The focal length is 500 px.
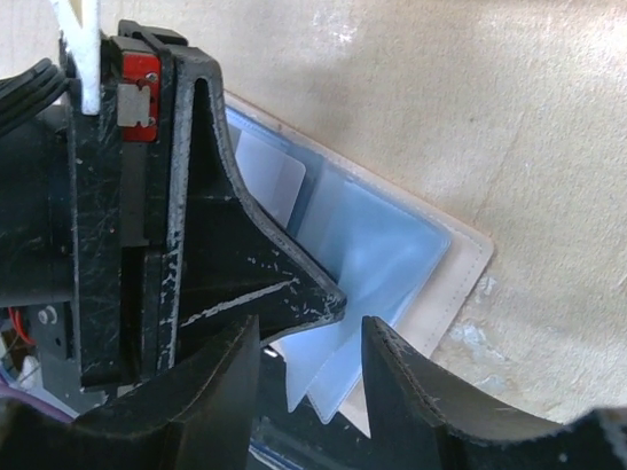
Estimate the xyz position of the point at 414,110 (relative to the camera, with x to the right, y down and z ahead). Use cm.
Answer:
(3.7, -4.6, 18.3)

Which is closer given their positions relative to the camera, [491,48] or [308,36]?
[491,48]

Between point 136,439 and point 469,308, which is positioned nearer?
point 136,439

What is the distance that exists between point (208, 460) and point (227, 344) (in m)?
0.04

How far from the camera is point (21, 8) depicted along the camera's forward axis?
0.995ft

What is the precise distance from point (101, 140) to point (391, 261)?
0.13 m

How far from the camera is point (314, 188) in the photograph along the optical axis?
212mm

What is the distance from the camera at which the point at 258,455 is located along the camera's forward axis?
0.27 metres

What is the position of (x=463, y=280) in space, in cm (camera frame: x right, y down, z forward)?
(5.7, 1.7, 18.8)

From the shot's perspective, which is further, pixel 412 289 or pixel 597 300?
pixel 412 289

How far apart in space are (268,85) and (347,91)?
0.129ft

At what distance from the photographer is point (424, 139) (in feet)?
0.60

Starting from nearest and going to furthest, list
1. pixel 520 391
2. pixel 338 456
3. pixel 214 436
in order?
pixel 214 436 < pixel 520 391 < pixel 338 456

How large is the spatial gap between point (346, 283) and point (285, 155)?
0.06m

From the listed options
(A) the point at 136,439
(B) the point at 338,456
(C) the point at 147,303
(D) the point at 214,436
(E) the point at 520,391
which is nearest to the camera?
(A) the point at 136,439

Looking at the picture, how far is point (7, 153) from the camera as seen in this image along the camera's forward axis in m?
0.12

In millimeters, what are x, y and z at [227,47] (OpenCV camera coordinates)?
(-38, -84, 224)

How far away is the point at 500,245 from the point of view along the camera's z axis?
177 mm

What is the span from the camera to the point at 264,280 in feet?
0.57

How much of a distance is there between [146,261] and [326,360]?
4.78 inches

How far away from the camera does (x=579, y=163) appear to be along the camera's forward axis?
157 mm

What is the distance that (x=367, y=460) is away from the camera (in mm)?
230
